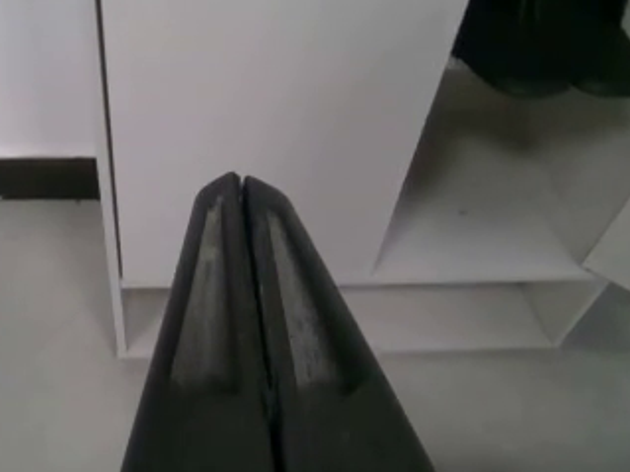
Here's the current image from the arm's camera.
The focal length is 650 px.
- What's the distance to the spot at (364, 18) from the camera position in m? Leave out the unit.
= 0.353
- What's the z-distance of the spot at (474, 200) from the camera in m? Leave out the unit.
= 0.592
- How far does the camera sit from the spot at (360, 14) in m? Leave out the unit.
= 0.351
- How far away does the spot at (133, 366) sit from the point where this was shot in m? Leave out the unit.
= 0.527
- At what distance from the camera does the spot at (318, 180) appear in m? Leave out the unit.
= 0.429
- How far do you reckon the spot at (133, 366) is from the spot at (309, 93) in m? Leave out the unit.
= 0.285
